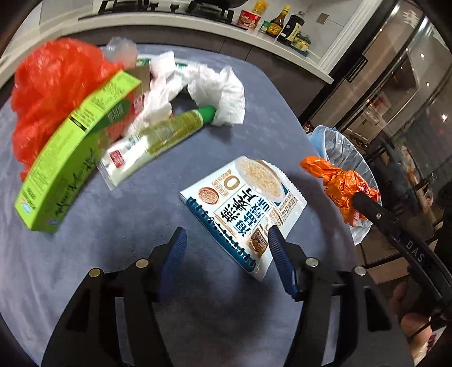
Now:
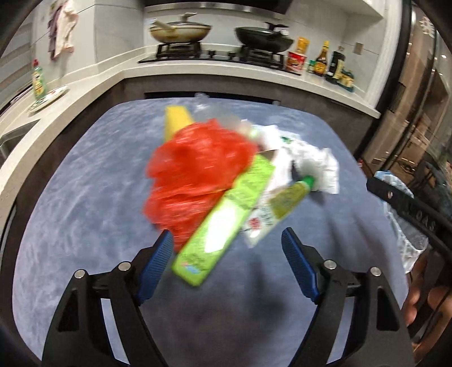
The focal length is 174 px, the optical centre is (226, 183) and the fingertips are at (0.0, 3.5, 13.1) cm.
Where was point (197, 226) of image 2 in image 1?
[37, 154]
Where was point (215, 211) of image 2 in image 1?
[54, 136]
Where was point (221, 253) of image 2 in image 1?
[60, 191]
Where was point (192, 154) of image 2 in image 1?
[30, 71]
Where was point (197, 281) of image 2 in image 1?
[30, 223]
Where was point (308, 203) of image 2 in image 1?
[205, 139]
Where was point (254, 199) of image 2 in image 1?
[97, 120]
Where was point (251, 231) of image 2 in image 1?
[112, 167]
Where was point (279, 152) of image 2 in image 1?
[172, 79]
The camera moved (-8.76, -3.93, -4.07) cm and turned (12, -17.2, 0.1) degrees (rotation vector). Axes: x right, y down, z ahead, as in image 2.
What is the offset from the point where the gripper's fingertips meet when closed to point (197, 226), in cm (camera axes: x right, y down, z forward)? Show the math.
Same point in image 1: (37, 154)
Lens distortion: too large to triangulate
Depth: about 14.8 cm
Right of the camera = (x - centre x) * depth / focal length = (197 - 226) * 14.8 / 174 = -2.5 cm
Down from the camera = (y - centre y) * depth / focal length = (226 - 183) * 14.8 / 174 = 3.7 cm
From the fingertips = (right, down, depth) - fingertips = (-2.5, 3.7, 14.8) - (0.0, 3.5, 13.1) = (-2.5, 0.2, 1.7) cm
Would closing now pinch that exact spot? no
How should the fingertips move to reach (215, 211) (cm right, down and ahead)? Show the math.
Same point in image 1: (54, 136)
Lens distortion: too large to triangulate
Depth: about 15.6 cm
Right of the camera = (x - centre x) * depth / focal length = (215 - 226) * 15.6 / 174 = -1.0 cm
Down from the camera = (y - centre y) * depth / focal length = (211 - 183) * 15.6 / 174 = 2.5 cm
From the fingertips = (right, down, depth) - fingertips = (-1.0, 2.5, 15.6) - (0.0, 3.5, 13.1) = (-1.0, -1.0, 2.5) cm
Would closing now pinch that exact spot? no
